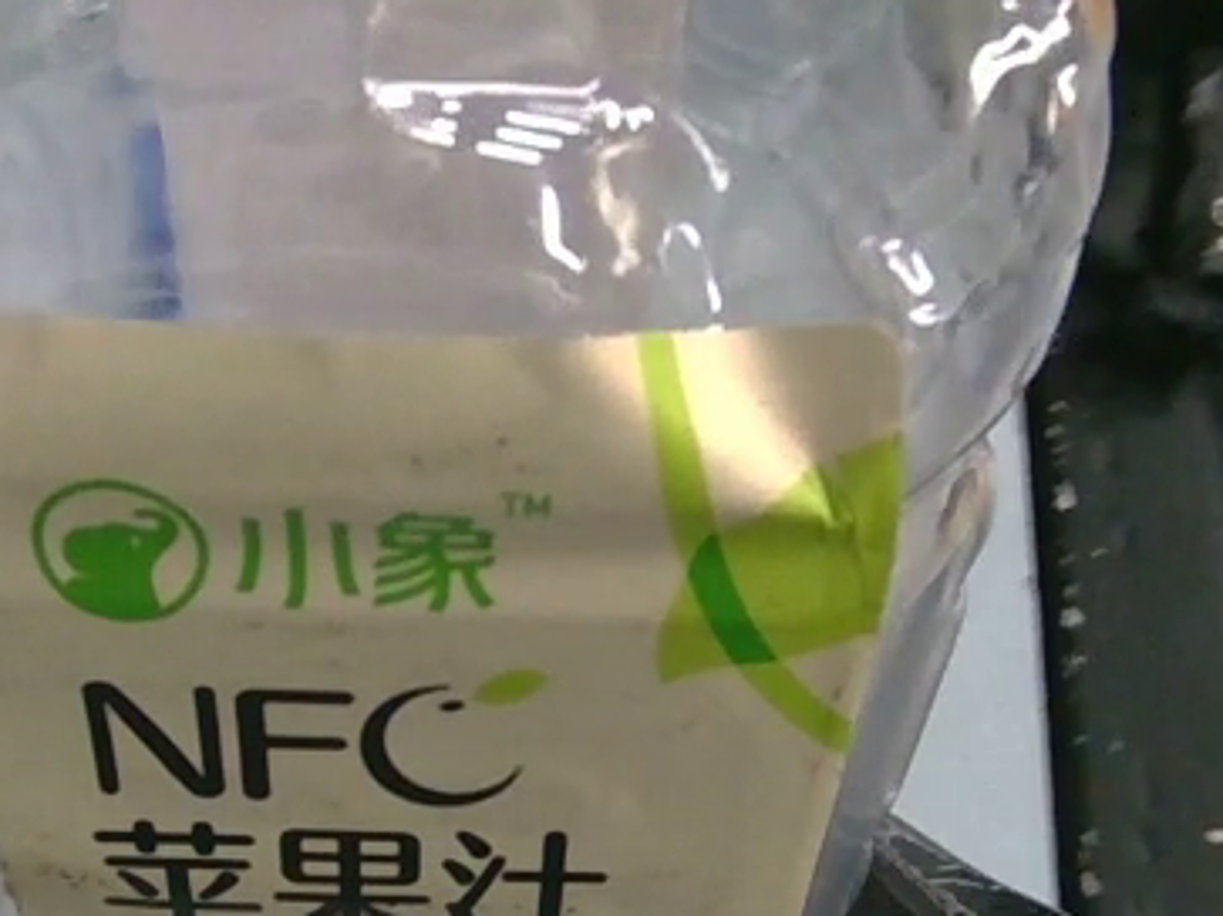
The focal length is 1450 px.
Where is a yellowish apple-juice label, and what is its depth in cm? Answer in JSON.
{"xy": [419, 601], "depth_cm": 7.8}
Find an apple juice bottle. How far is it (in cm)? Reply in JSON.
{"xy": [368, 213], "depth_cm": 6.9}
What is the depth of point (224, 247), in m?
0.070
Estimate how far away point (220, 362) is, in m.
0.071
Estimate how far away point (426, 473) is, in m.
0.074
